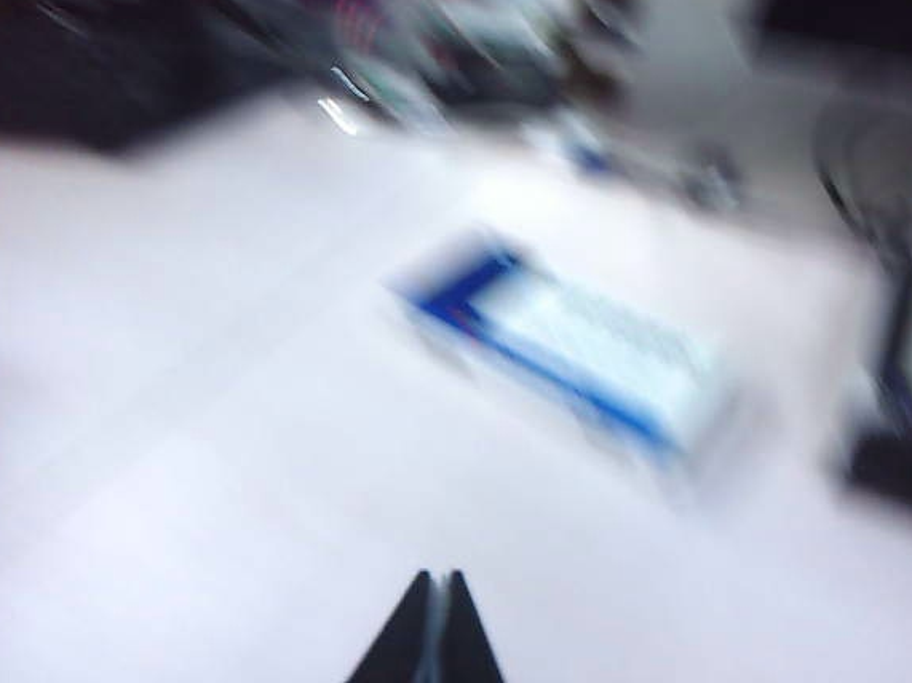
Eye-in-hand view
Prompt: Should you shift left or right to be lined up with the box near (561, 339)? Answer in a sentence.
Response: It's right for the box near (561, 339).

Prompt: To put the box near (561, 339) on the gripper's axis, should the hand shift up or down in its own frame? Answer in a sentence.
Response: It's down in the gripper's frame.

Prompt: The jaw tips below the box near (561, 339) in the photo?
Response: Yes.

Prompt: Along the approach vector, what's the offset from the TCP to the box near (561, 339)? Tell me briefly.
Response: Approx. 10.9 inches.

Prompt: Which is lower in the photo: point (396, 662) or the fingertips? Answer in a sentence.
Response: In the photo, point (396, 662) appears lower than the fingertips.

